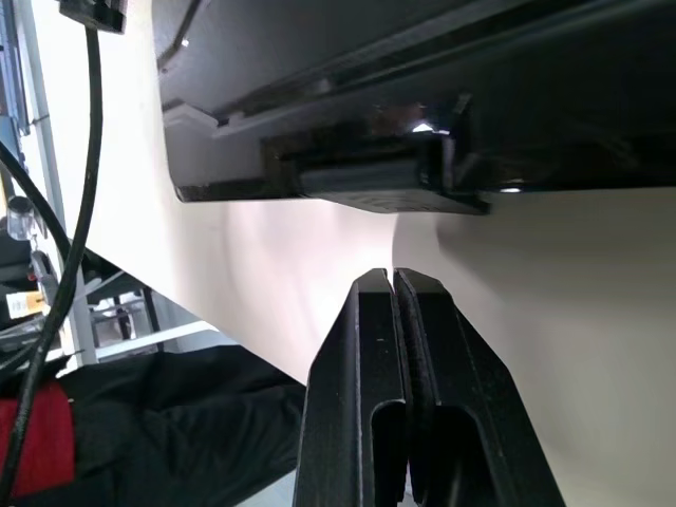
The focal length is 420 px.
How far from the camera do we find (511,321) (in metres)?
0.09

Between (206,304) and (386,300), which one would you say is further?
(206,304)

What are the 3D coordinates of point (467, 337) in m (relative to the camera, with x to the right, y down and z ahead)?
(0.022, 0.014, 0.069)

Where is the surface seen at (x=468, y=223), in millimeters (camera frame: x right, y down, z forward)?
(29, -7, 93)

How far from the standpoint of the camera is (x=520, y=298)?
84 mm

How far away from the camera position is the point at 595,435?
0.08 meters

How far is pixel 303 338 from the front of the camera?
15.0 centimetres

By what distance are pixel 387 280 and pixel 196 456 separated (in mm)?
651

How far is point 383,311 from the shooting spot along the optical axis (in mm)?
73

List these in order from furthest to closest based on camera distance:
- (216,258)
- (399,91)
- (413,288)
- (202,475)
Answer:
1. (202,475)
2. (216,258)
3. (413,288)
4. (399,91)

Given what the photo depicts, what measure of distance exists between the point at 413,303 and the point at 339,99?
38 millimetres

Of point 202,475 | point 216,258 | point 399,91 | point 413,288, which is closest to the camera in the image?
point 399,91

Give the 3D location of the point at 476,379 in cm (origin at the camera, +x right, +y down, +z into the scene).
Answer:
(2.1, 1.9, 6.2)

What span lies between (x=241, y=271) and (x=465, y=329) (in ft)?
0.40

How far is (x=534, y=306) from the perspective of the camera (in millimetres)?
82

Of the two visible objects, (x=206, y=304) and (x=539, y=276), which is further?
(x=206, y=304)

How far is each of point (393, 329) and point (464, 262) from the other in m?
0.03

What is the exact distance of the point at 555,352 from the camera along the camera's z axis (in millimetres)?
81

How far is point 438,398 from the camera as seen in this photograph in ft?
0.19

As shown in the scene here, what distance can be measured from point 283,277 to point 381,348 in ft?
0.30

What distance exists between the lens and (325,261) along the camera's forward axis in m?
0.13

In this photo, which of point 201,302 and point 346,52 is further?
point 201,302

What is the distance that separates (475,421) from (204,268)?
6.66 inches
